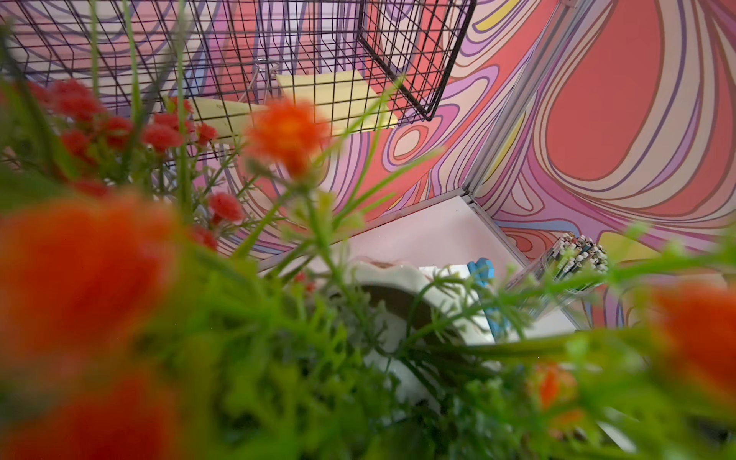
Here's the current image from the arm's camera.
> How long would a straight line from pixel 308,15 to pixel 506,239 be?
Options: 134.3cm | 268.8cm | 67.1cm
67.1cm
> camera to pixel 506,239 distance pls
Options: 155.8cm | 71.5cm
71.5cm
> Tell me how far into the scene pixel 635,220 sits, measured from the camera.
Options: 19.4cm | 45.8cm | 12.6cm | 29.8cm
45.8cm
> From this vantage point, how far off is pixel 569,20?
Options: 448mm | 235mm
448mm
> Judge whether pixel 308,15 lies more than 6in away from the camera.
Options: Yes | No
Yes
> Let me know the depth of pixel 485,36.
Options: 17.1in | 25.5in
17.1in
